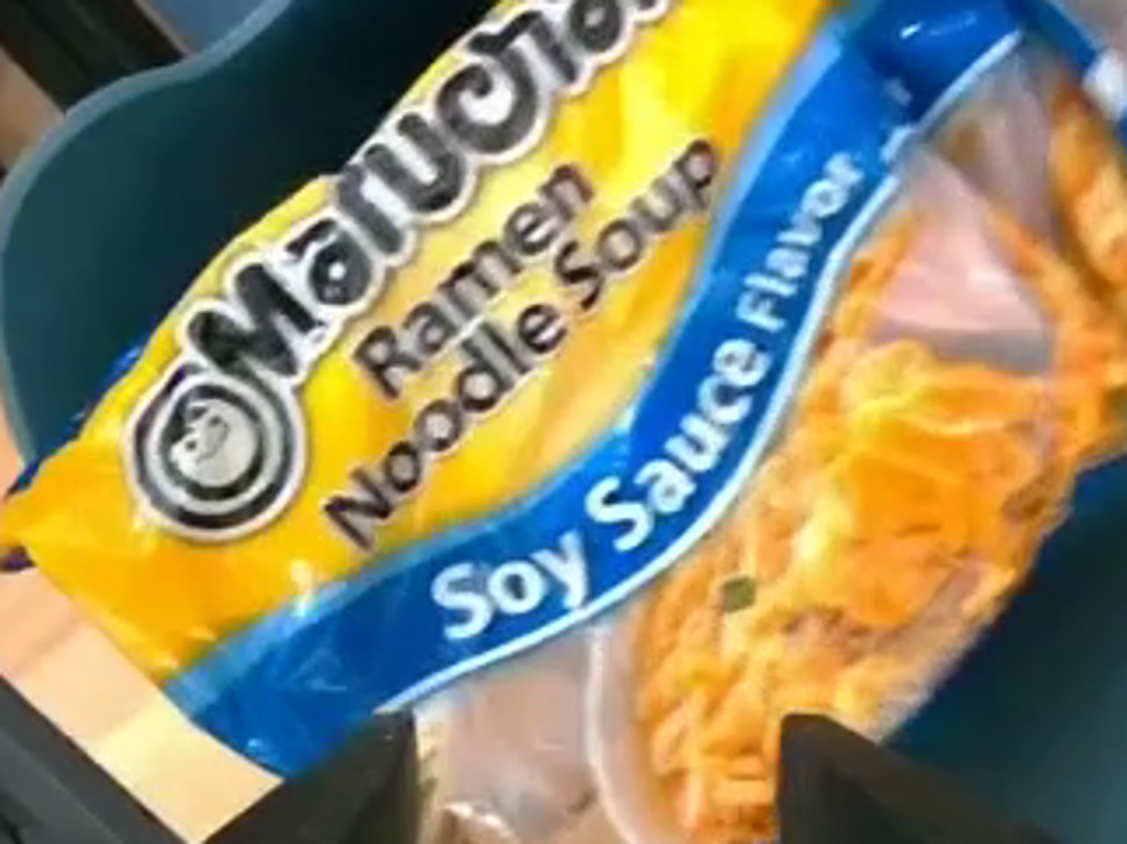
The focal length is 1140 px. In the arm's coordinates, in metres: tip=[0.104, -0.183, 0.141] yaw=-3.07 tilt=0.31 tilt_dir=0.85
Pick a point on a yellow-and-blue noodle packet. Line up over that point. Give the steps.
Yellow-and-blue noodle packet: at (575, 460)
Spot straight below the gripper: (650, 538)
Gap right in the picture ≈ -0.010 m
Gap up in the picture ≈ 0.008 m
Picture right, in the arm's axes = (cos(yaw), sin(yaw)) = (cos(-3.07), sin(-3.07)) = (-0.997, -0.072)
Picture up, in the arm's axes = (-sin(yaw), cos(yaw)) = (0.072, -0.997)
Move = gap right * picture right + gap up * picture up = -0.010 * (-0.997, -0.072) + 0.008 * (0.072, -0.997) = (0.011, -0.007) m
New position = tip + move = (0.104, -0.183) + (0.011, -0.007) = (0.115, -0.190) m
Distance to move = sqrt(0.011^2 + (-0.007)^2) = 0.013 m
Lined up already (within 0.02 m)? 0.013 < 0.02, so yes
